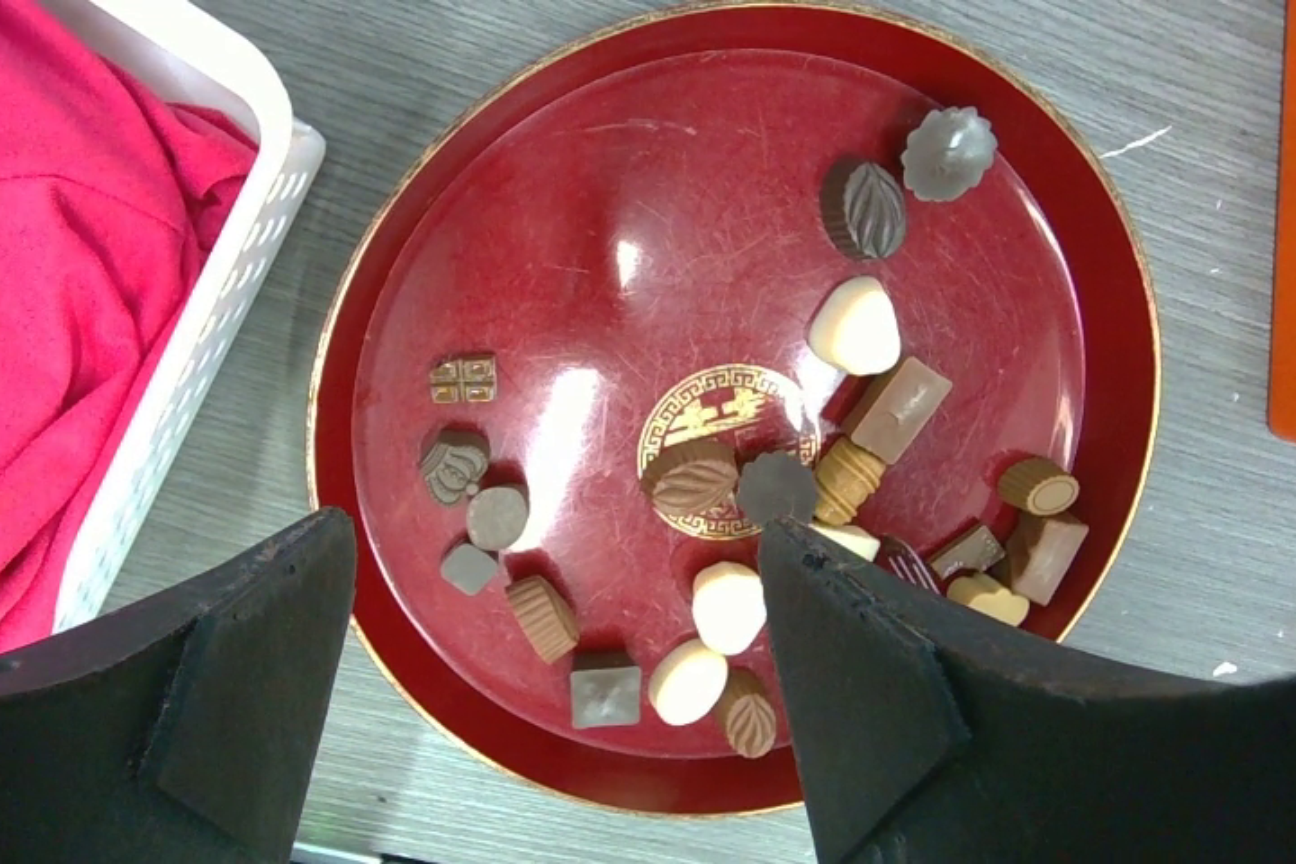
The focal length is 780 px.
How wide should I open the fingers to get around the chocolate @ 908,391? Tell me briefly. Maybe 1.0 in.
Tell me which of the white basket and the chocolate @ 908,391 is more distant from the lens. Answer in a sentence. The chocolate, it's more distant.
Let me know the length of the chocolate @ 908,391. Tell me briefly. Around 1.4 in, longest side.
Can you tell how far the red plate is from the camera? Answer in a sentence. I'd estimate 10.6 in.
